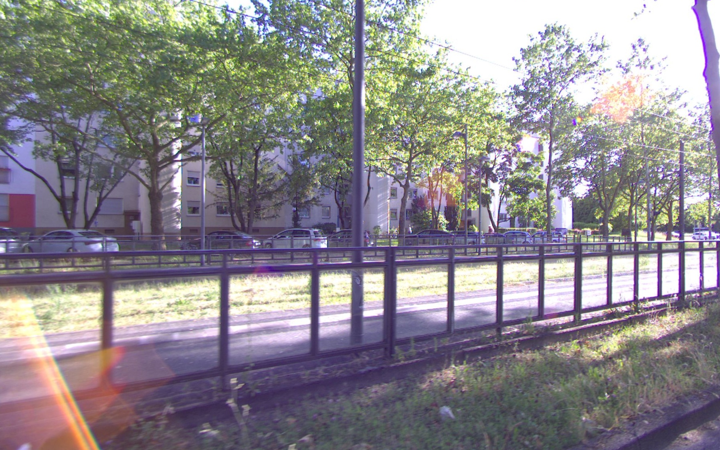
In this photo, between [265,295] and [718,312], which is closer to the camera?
[718,312]

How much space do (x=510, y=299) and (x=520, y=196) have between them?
40834 millimetres

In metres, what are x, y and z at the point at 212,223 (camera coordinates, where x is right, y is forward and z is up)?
(-14.57, 39.60, 0.17)

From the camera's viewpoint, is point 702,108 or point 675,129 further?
point 675,129

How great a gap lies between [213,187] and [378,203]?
18019 mm

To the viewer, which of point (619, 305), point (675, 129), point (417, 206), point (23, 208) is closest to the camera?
point (619, 305)

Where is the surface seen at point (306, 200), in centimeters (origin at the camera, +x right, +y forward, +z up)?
(-568, 4221, 247)

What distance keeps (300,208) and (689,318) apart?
4212 cm

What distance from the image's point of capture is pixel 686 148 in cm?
3631

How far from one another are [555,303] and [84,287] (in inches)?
389

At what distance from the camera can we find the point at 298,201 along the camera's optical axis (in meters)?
40.8

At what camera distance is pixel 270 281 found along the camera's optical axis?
10184 millimetres

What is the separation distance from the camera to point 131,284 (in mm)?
9670

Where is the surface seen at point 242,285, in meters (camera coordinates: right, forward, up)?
(-2.81, 9.58, -1.39)

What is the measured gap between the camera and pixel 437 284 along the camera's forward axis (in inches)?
391

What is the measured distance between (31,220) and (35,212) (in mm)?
670

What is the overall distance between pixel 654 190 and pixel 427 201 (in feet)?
99.4

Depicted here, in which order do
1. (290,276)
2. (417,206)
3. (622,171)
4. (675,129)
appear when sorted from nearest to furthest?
1. (290,276)
2. (675,129)
3. (622,171)
4. (417,206)

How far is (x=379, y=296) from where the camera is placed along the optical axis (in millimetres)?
8001

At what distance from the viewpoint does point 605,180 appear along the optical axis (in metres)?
42.7

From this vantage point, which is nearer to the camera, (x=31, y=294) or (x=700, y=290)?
(x=700, y=290)

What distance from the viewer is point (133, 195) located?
117 feet

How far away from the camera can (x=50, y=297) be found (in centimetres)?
792
